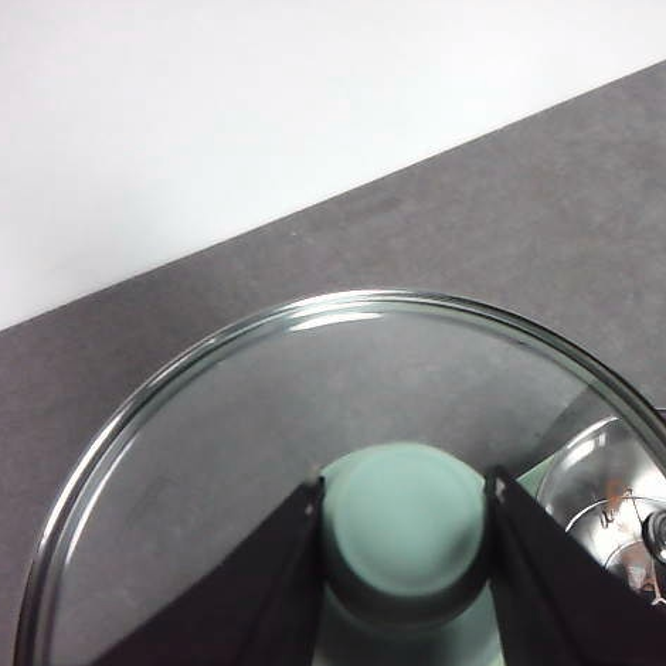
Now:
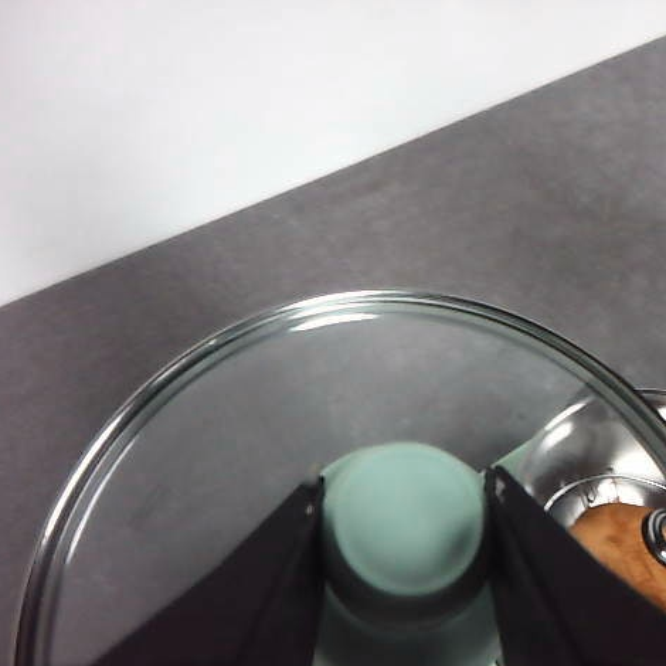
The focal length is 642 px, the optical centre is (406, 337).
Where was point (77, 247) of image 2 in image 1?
[98, 264]
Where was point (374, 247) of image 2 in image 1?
[390, 264]
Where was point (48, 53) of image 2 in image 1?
[76, 75]
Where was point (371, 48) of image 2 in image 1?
[389, 70]
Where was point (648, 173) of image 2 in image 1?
[661, 192]
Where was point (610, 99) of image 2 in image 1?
[622, 119]
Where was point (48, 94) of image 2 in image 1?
[75, 115]
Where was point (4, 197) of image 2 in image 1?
[29, 215]
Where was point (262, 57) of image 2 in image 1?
[283, 79]
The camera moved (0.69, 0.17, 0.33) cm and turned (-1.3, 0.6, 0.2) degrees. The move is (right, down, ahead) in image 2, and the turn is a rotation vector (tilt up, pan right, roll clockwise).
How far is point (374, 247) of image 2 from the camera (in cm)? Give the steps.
In image 1: (390, 264)
Lens distortion: small
Without the rotation = (390, 264) rotated by (1.3, -0.6, -0.2) degrees = (383, 249)
Disparity in x = 383 - 374 = 9 px, too small to triangulate
Estimated depth ~ 54.8 cm
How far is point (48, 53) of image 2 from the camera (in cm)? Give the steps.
In image 1: (76, 75)
Lens distortion: small
Without the rotation = (76, 75) rotated by (1.3, -0.6, -0.2) degrees = (63, 58)
Disparity in x = 63 - 48 = 15 px
Pixels from centre = 63 - 406 = -343 px
Depth = (focal length * move right - pixels from centre * move ahead) / disparity = (642 * 0.69 - (-343) * 0.33) / 15 = (442.98 - (-113.19)) / 15 = 556.17 / 15 = 37.1 cm
